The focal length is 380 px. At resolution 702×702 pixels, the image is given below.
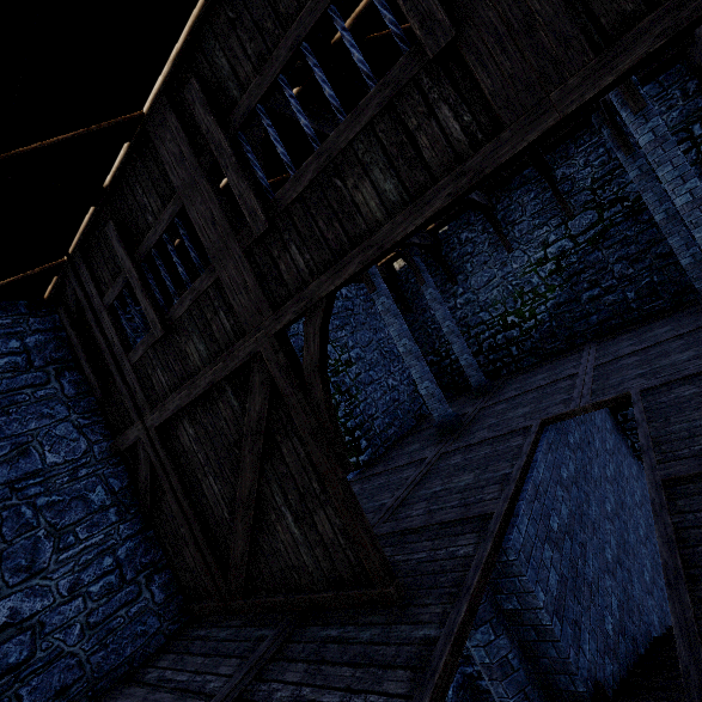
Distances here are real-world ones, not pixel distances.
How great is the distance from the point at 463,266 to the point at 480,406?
5.91 metres

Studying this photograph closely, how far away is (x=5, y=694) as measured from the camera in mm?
4654

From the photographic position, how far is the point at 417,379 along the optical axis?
9.81 metres

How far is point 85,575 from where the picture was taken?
5610mm

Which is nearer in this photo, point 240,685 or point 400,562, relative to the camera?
point 240,685

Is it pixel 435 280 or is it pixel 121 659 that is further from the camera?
pixel 435 280

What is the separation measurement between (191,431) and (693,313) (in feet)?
37.4

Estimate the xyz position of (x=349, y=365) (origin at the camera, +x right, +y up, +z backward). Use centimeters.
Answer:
(-3, -46, -1222)

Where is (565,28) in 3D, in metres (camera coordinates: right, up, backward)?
(1.21, 1.82, -2.13)

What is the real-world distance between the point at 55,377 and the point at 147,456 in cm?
218

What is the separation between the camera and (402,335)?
9811 millimetres

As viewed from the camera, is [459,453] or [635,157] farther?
[635,157]

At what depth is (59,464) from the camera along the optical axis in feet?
19.5

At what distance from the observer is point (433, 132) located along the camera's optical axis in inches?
105

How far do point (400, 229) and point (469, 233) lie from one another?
1229 centimetres

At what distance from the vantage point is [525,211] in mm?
12863

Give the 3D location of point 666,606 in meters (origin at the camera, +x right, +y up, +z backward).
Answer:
(6.35, -5.14, -7.60)

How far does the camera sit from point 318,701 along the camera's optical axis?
318 cm

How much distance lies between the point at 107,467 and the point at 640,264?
46.6 feet

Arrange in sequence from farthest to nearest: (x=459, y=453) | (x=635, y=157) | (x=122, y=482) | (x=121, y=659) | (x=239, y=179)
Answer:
(x=635, y=157) > (x=459, y=453) > (x=122, y=482) > (x=121, y=659) > (x=239, y=179)

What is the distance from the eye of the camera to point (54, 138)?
13.5 feet

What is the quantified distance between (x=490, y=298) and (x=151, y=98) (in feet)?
40.5

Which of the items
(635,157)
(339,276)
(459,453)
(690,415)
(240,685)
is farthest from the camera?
(635,157)
